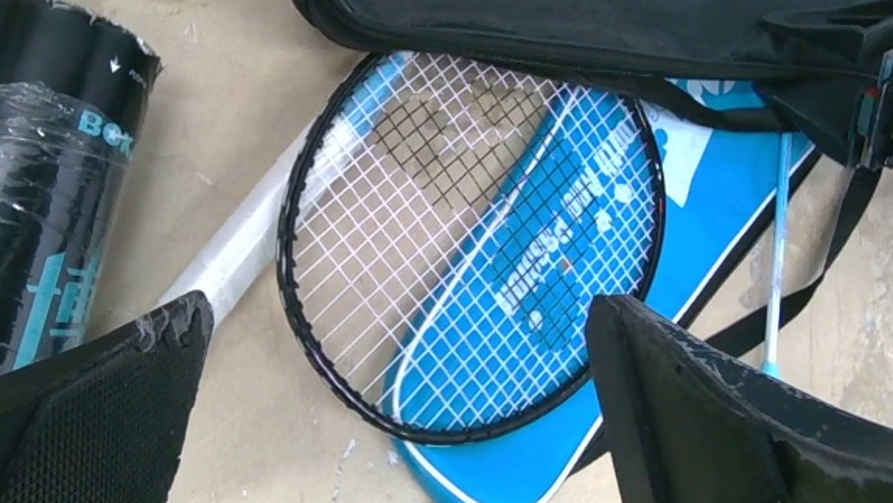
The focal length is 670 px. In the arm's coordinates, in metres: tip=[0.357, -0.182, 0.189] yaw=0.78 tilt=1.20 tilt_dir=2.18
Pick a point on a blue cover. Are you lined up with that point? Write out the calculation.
Blue cover: pixel (495, 477)
Spot straight below the gripper: (267, 368)
Gap right in the picture ~ 0.106 m
Gap up in the picture ~ -0.046 m
Picture right, in the arm's axes = (cos(yaw), sin(yaw)) = (cos(0.78), sin(0.78)) = (0.711, 0.703)
Picture up, in the arm's axes = (-sin(yaw), cos(yaw)) = (-0.703, 0.711)
Move = gap right * picture right + gap up * picture up = 0.106 * (0.711, 0.703) + (-0.046) * (-0.703, 0.711) = (0.108, 0.042) m
Target = tip + move = (0.357, -0.182) + (0.108, 0.042) = (0.465, -0.140) m
Distance to move = sqrt(0.108**2 + 0.042**2) = 0.116 m
Lined up (within 0.02 m)? 0.116 >= 0.02, so no
